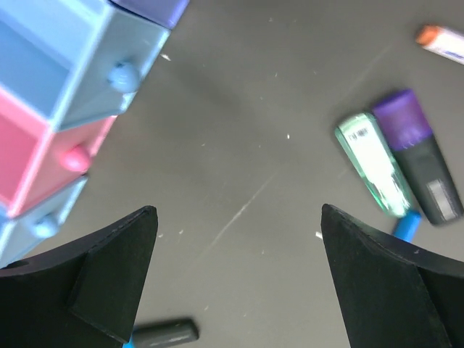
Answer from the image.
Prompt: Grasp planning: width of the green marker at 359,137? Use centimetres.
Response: 2.5 cm.

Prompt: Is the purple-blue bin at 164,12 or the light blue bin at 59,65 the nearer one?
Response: The purple-blue bin.

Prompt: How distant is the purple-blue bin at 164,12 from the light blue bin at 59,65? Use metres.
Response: 0.097 m.

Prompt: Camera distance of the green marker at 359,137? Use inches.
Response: 7.5 in.

